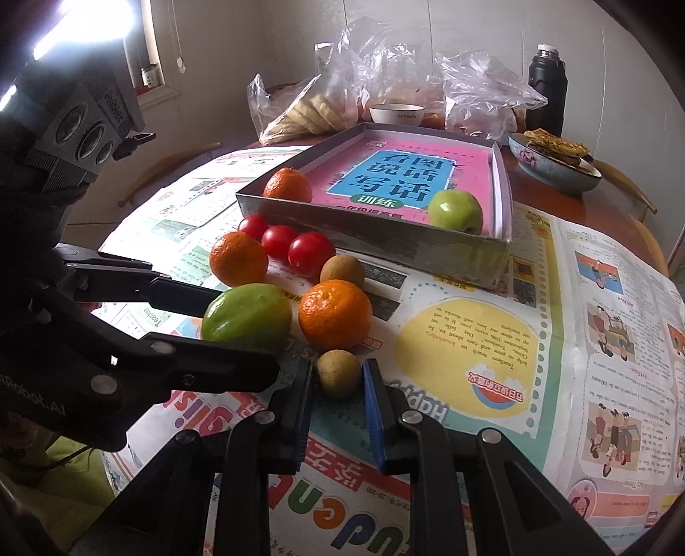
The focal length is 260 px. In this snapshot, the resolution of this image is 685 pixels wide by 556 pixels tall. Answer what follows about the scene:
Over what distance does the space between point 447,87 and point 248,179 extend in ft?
1.371

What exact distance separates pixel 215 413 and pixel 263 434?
0.068 m

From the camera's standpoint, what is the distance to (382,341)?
0.145 metres

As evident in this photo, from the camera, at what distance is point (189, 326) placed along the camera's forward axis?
6.47 inches

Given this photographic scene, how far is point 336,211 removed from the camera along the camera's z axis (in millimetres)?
171

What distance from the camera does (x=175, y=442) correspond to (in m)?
0.060

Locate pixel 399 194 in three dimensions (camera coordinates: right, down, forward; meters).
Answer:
(0.059, -0.103, 0.240)

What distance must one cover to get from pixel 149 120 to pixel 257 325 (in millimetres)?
1143

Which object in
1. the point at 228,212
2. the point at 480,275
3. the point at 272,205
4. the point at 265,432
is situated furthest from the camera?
the point at 228,212

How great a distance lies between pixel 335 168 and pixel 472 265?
224 millimetres

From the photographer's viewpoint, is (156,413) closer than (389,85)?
Yes

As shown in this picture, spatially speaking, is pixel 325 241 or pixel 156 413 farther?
pixel 325 241

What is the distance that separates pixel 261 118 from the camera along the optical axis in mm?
465

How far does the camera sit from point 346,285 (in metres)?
0.135

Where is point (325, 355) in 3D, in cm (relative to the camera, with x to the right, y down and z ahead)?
(-0.7, 2.6, 12.0)

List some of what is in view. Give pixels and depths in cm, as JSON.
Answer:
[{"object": "newspaper", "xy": [471, 350], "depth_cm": 13.3}, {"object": "green fruit", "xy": [246, 316], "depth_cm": 12.2}, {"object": "small kiwi", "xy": [338, 373], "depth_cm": 11.1}]

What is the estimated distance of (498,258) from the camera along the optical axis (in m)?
0.138

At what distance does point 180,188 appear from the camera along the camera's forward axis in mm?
388
